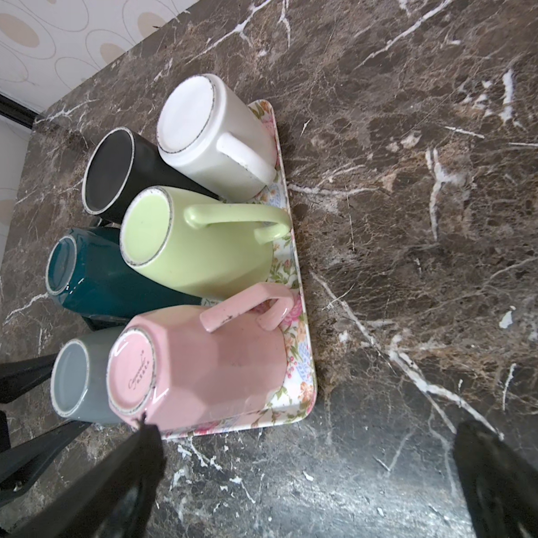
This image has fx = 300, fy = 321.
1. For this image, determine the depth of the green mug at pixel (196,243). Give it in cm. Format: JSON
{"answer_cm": 21.4}
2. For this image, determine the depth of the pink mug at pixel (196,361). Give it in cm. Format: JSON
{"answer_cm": 18.1}
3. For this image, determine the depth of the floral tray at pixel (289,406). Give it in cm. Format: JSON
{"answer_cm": 24.7}
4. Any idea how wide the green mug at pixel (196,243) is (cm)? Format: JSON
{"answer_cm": 7.3}
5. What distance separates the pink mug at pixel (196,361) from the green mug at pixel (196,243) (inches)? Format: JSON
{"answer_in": 3.0}
